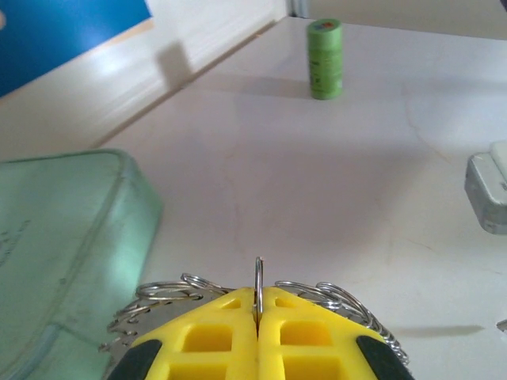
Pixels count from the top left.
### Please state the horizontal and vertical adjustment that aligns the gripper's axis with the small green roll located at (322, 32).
right 9.0cm, then up 8.3cm

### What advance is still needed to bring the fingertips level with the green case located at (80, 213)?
19.6cm

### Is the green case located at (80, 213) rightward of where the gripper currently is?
no

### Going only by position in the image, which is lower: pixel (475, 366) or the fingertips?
pixel (475, 366)

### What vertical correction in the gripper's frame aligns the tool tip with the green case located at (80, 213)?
down 8.2cm

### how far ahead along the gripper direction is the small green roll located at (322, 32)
40.9cm

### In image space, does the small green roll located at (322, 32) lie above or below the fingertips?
above

